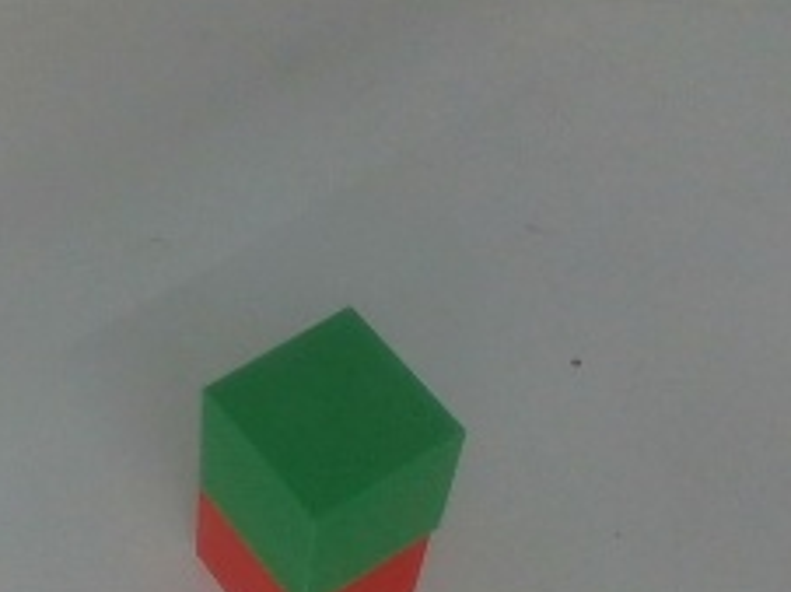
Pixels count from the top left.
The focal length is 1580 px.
From the image, the width of the green cube is estimated at 2.6in.
